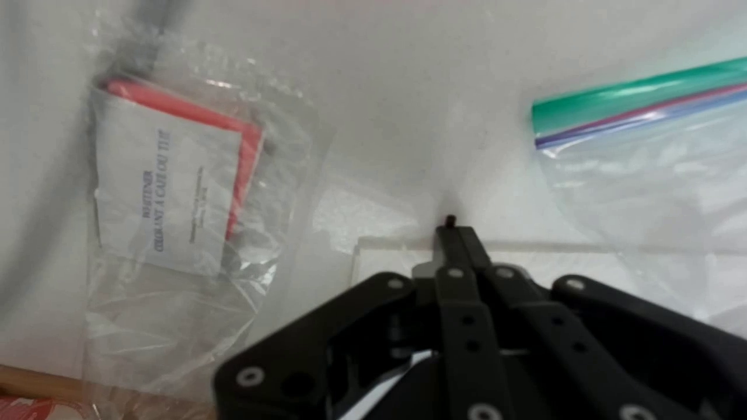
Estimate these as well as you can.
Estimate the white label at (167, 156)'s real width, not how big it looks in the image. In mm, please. Roughly 42 mm.
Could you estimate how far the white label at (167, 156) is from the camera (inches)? Roughly 5.3 in.
